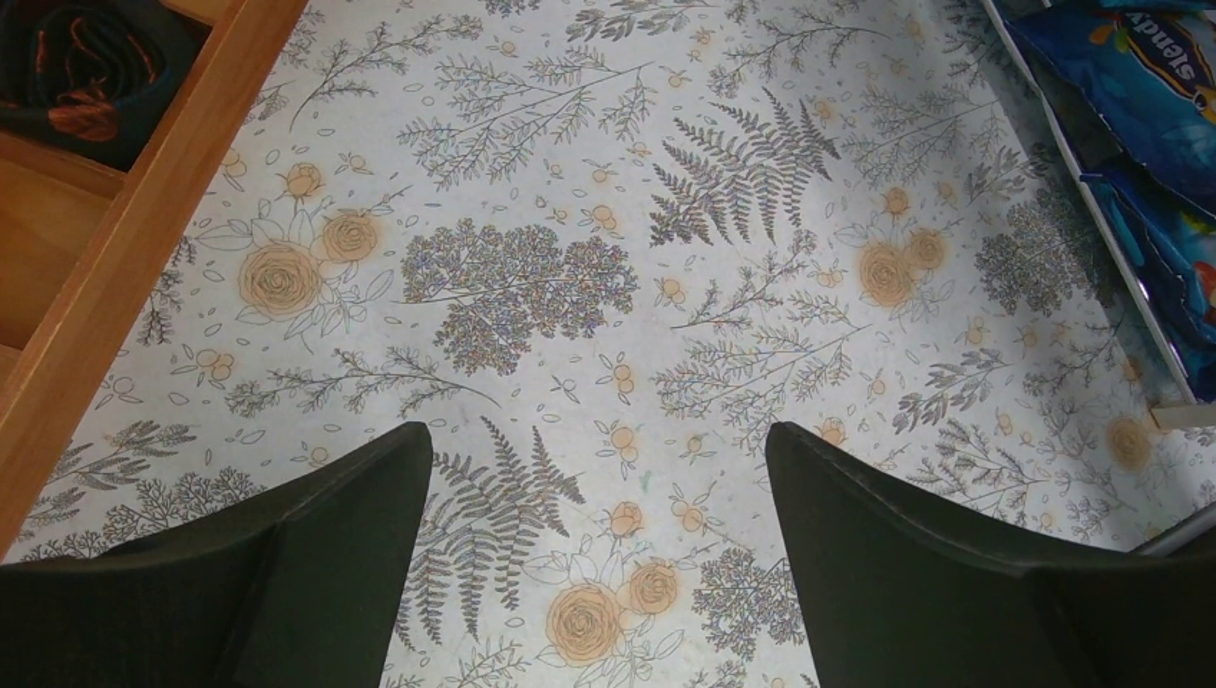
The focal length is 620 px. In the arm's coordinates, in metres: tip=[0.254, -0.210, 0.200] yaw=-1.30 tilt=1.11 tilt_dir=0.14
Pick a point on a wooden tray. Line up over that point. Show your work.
Wooden tray: pixel (78, 218)
Spot straight below the gripper: (514, 460)
Gap right in the picture ≈ -0.213 m
Gap up in the picture ≈ 0.110 m
Picture right, in the arm's axes = (cos(yaw), sin(yaw)) = (cos(-1.30), sin(-1.30)) = (0.267, -0.964)
Picture up, in the arm's axes = (-sin(yaw), cos(yaw)) = (0.964, 0.267)
Move = gap right × picture right + gap up × picture up = -0.213 × (0.267, -0.964) + 0.110 × (0.964, 0.267) = (0.049, 0.235) m
Goal = tip + move = (0.254, -0.210) + (0.049, 0.235) = (0.303, 0.025) m
Length of the move = √(0.049² + 0.235²) = 0.240 m
Lined up before the move (within 0.02 m)? 0.240 ≥ 0.02, so no
